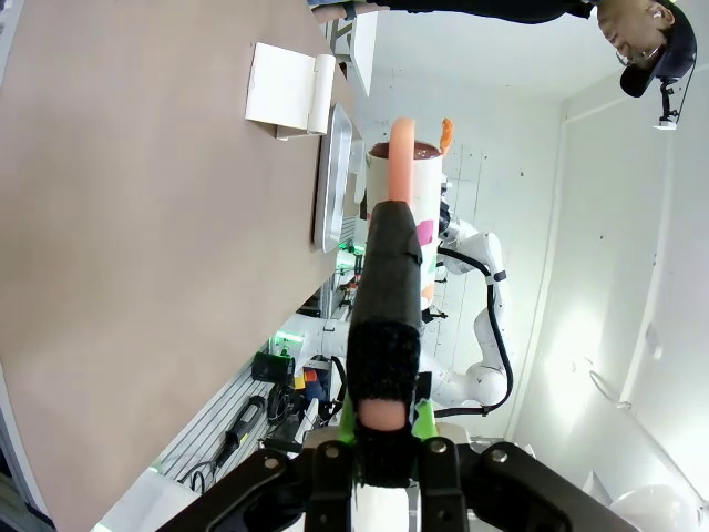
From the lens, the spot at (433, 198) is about 0.22 meters away.
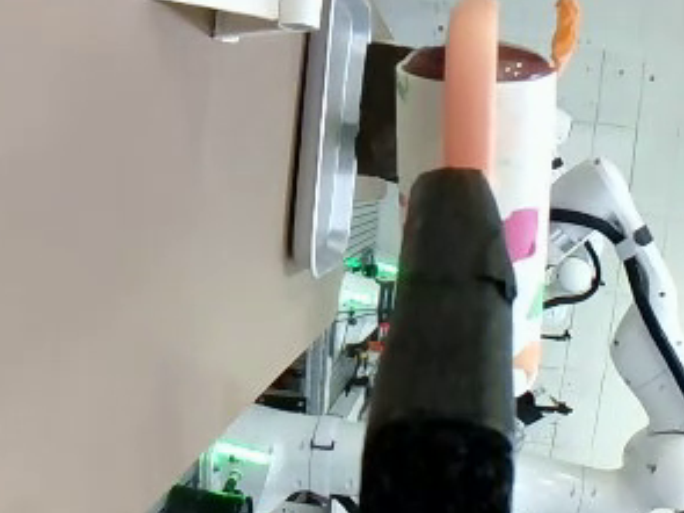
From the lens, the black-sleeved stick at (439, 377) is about 0.11 meters away.
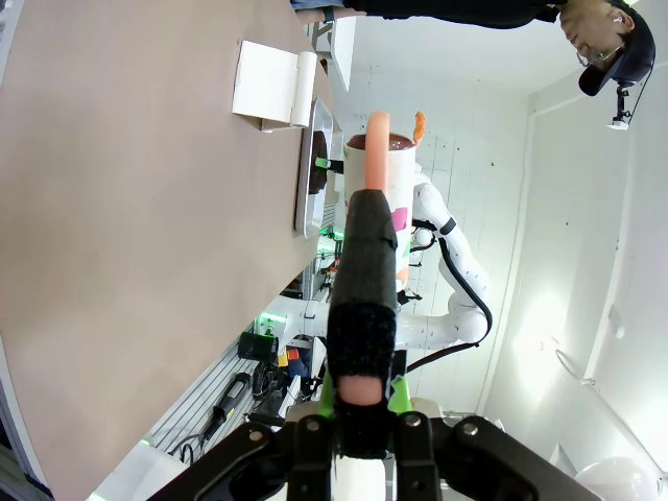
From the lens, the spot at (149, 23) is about 0.24 meters away.
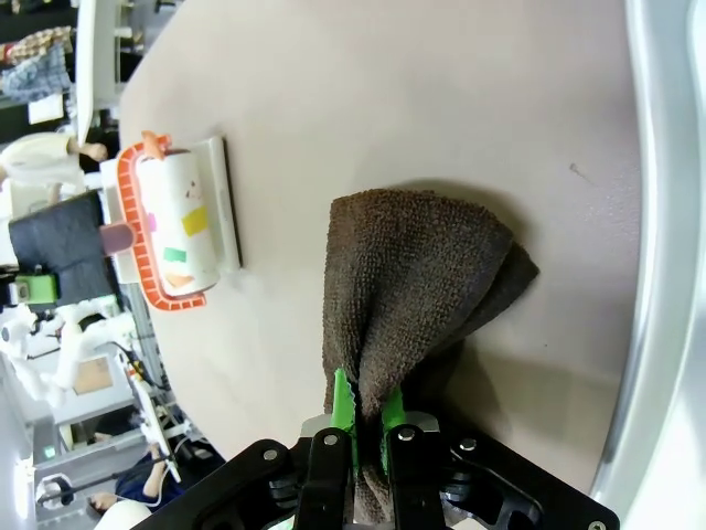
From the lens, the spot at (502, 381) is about 0.15 meters away.
